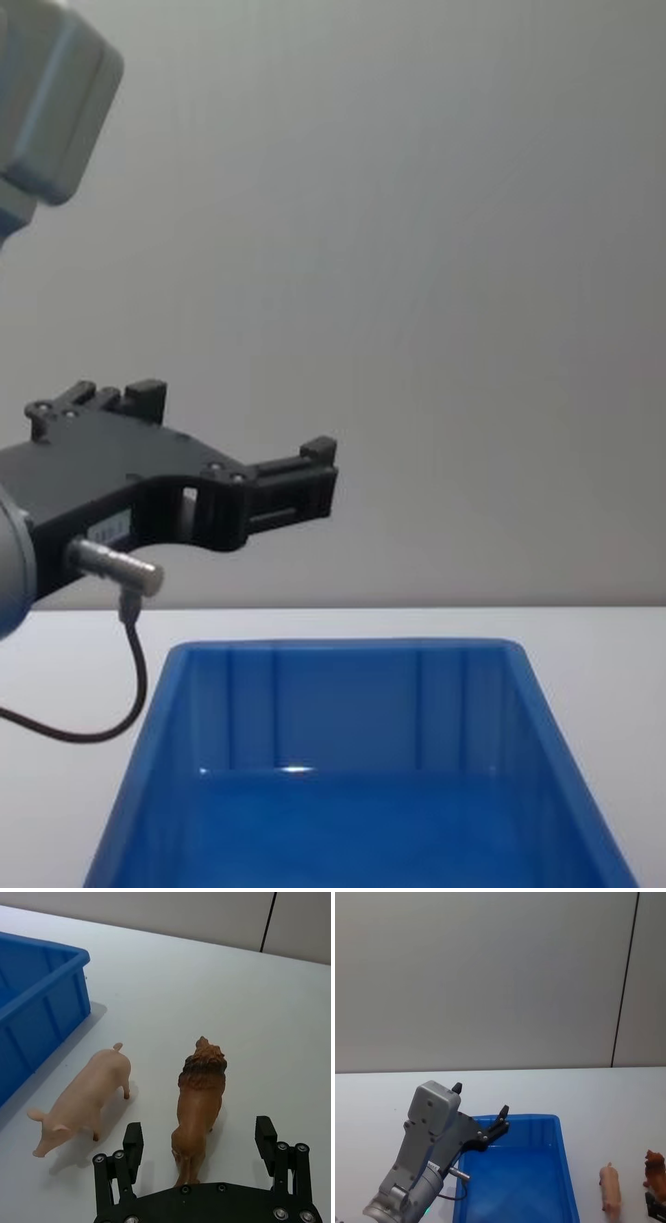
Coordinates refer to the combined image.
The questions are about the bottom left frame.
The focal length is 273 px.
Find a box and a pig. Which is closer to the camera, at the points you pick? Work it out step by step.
Box: pixel (34, 995), depth ≈ 22.0 cm
Pig: pixel (89, 1099), depth ≈ 18.6 cm
Depths: 18.6 < 22.0
Answer: pig
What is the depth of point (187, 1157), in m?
0.161
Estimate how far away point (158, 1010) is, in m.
0.336
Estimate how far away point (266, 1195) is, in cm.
10.6
